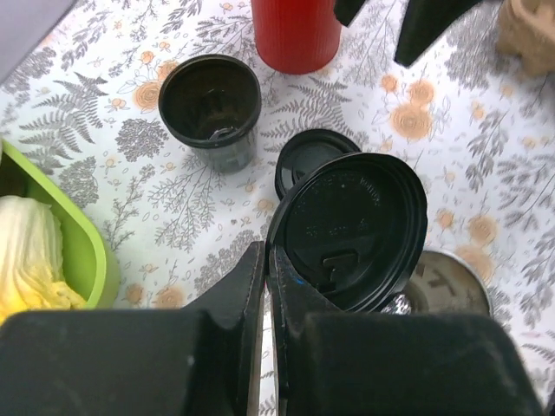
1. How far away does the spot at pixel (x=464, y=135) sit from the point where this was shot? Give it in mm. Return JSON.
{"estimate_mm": 383}
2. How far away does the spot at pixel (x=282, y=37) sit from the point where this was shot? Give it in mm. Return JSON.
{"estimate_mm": 364}
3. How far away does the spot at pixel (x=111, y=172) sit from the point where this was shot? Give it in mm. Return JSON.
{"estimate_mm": 392}
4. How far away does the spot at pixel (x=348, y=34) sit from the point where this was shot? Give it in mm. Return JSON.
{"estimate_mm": 429}
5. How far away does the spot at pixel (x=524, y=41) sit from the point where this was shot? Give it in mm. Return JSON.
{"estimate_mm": 357}
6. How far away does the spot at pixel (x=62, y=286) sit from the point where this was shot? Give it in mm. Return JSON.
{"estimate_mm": 286}
